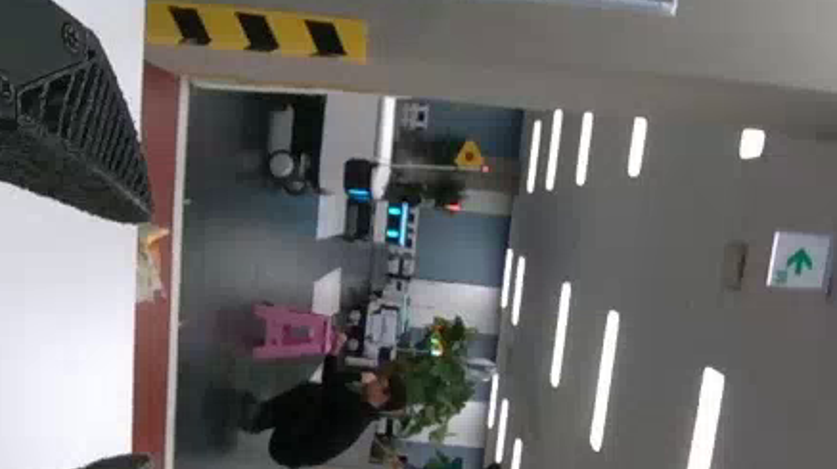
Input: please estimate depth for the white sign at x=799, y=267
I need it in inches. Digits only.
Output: 120.6
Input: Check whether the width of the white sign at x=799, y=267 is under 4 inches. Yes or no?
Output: No
